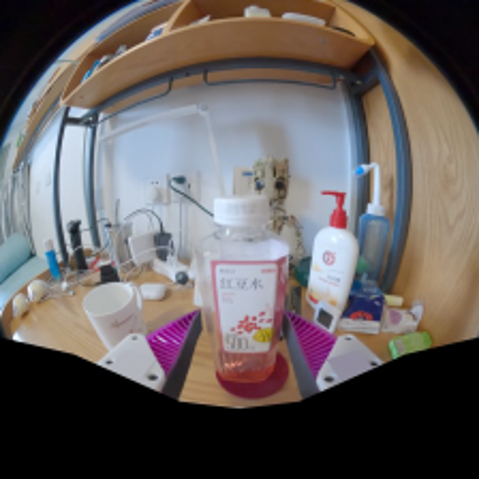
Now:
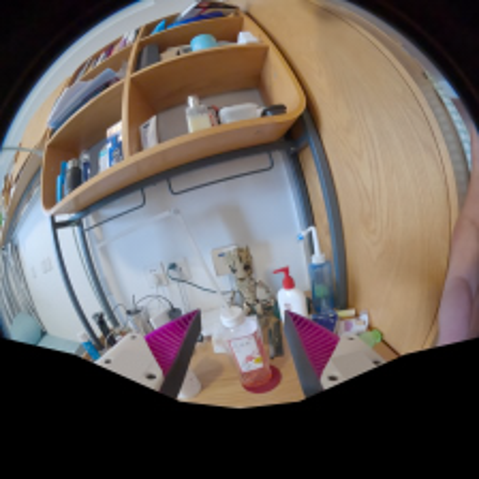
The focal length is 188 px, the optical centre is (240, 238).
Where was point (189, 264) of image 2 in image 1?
[201, 181]
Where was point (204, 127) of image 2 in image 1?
[262, 16]
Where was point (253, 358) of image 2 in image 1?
[255, 328]
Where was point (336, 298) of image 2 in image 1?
[384, 276]
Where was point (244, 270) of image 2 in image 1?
[275, 188]
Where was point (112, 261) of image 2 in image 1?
[114, 168]
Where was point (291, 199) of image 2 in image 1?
[347, 142]
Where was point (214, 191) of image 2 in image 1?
[258, 104]
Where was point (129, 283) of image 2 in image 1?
[124, 195]
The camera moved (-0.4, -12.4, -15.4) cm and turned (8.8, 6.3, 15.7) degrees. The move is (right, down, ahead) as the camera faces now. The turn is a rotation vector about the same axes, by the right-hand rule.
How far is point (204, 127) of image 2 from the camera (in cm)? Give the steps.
Same point in image 1: (262, 16)
Lens distortion: too large to triangulate
Depth by eye ~ 31.8 cm
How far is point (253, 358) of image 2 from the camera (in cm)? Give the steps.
Same point in image 1: (255, 328)
Lens distortion: too large to triangulate
Depth by eye ~ 27.6 cm
